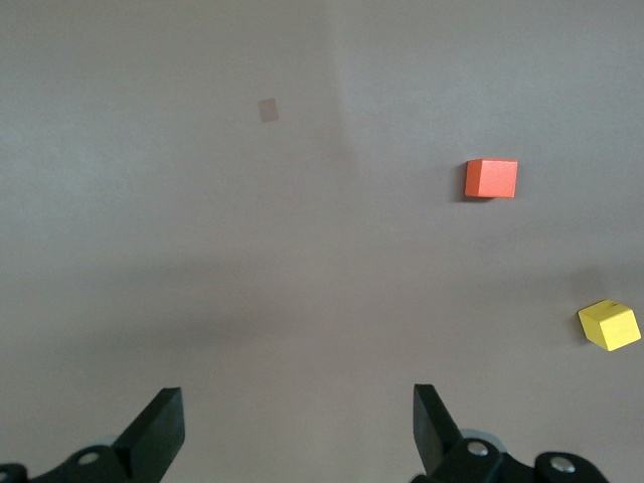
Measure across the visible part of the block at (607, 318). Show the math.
Actual span ≈ 6.7 cm
Edge pixels: (601, 302), (619, 348)
Span in the image = √((619 − 601)² + (348 − 302)²) = 49 px
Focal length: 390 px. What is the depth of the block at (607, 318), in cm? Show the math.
Depth = focal length × actual span / span in the image = 390 × 6.7 / 49 = 53.3 cm
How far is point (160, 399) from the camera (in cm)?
13.7
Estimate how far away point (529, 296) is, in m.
0.582
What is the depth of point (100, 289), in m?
0.562
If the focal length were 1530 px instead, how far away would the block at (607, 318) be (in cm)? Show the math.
Depth = focal length × actual span / span in the image = 1530 × 6.7 / 49 = 209.2 cm
